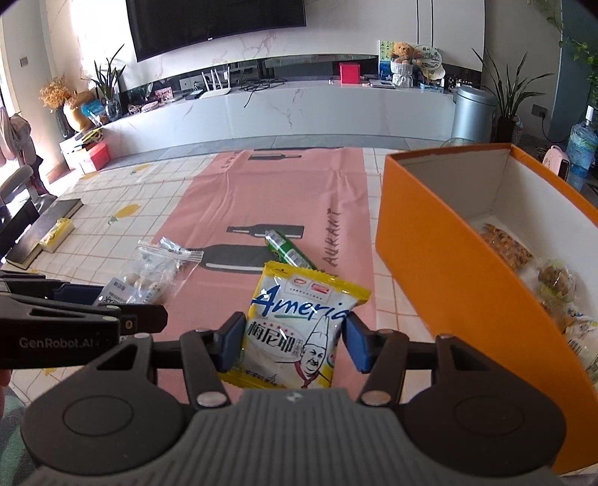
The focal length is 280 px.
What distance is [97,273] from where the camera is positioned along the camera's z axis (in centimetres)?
32.2

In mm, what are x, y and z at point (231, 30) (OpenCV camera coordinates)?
(-393, -1359, 1294)

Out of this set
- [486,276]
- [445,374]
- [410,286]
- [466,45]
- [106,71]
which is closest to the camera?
[445,374]

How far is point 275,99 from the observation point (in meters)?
1.488

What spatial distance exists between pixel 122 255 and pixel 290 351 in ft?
1.082

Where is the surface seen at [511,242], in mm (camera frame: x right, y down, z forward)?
(262, -12, 268)

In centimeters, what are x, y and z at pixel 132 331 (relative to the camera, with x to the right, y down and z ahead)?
(-8.2, 4.0, 12.0)

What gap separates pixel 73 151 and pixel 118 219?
2029mm

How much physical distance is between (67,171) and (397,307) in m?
2.910

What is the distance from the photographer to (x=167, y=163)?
552mm

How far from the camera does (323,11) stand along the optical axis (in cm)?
123.1

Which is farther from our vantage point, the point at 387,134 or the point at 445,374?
the point at 387,134

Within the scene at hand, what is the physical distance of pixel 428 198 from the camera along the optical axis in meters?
0.190

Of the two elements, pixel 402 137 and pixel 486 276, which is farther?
pixel 402 137

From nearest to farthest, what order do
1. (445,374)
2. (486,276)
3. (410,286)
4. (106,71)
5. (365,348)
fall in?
1. (445,374)
2. (365,348)
3. (486,276)
4. (410,286)
5. (106,71)

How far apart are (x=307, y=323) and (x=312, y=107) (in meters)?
1.632

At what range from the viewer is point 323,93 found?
1.437 meters

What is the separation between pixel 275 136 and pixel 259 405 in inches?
69.43

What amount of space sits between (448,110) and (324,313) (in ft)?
5.790

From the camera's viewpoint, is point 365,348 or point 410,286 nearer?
point 365,348

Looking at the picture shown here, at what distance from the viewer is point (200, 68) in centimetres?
156.6

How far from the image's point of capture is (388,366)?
7.2 cm

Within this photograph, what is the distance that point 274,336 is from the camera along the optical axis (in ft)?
0.433
